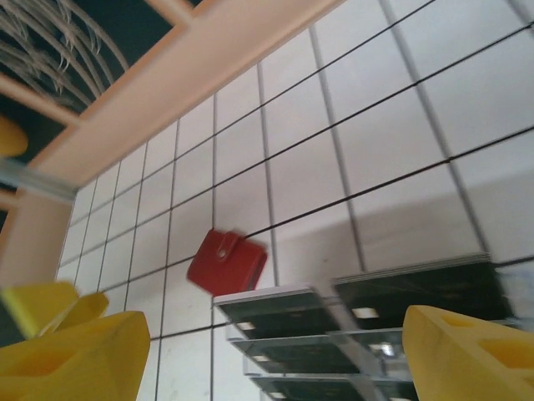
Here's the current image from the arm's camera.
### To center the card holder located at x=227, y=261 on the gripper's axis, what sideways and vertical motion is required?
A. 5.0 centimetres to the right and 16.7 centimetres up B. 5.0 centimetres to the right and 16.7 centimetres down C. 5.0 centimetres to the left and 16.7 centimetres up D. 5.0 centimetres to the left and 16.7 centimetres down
D.

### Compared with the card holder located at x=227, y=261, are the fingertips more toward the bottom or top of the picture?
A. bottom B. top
A.

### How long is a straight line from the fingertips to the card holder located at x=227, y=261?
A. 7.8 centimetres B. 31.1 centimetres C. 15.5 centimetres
B.

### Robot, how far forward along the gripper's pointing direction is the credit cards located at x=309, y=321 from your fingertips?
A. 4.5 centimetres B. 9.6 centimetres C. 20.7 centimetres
B.

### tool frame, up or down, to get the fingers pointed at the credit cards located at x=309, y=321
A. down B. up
A.

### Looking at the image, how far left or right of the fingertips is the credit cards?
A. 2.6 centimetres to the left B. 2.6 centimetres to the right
B.

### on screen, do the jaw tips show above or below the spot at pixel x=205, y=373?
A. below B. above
B.

